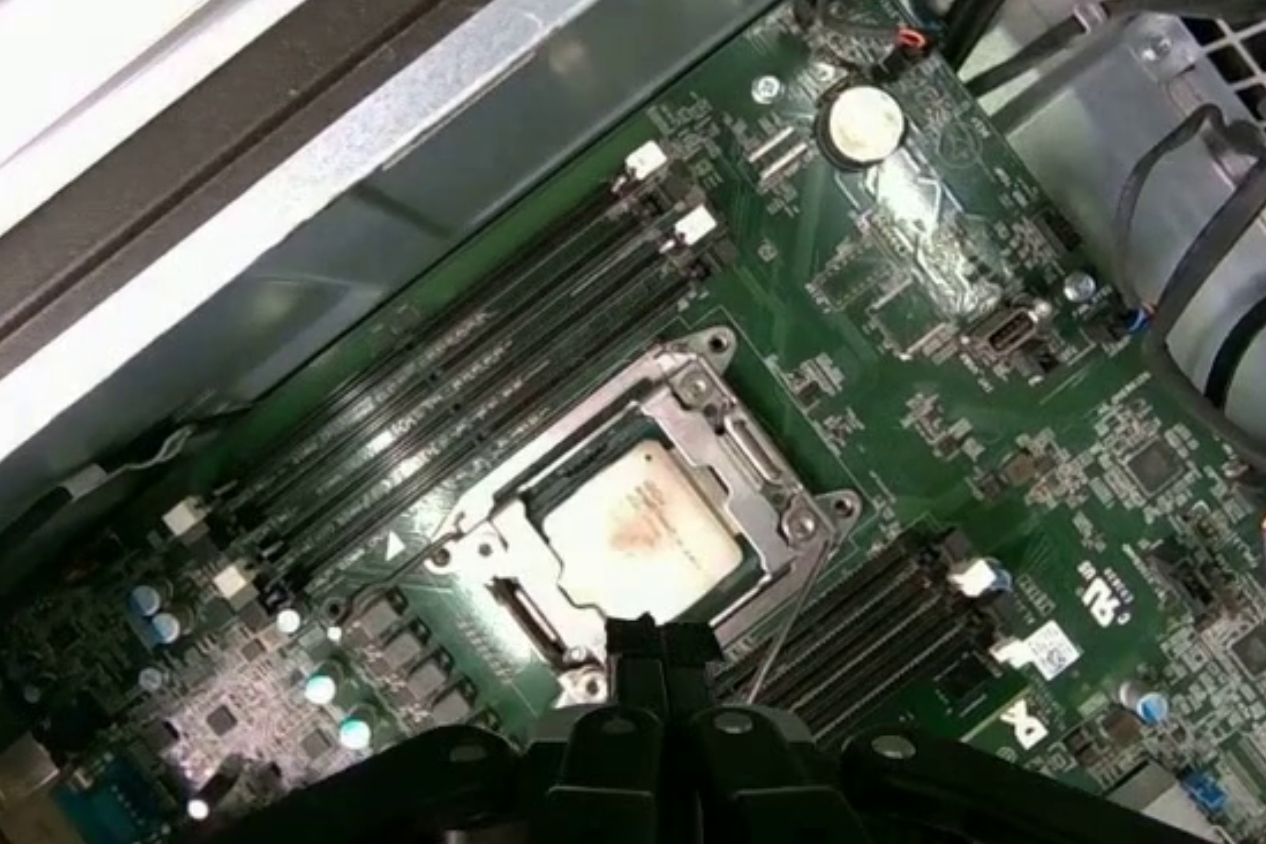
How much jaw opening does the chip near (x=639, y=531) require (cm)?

4.3cm.

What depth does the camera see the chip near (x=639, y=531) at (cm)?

23.8cm.

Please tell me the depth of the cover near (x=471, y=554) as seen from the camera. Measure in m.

0.242m.

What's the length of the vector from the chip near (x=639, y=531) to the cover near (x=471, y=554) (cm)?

4.5cm.

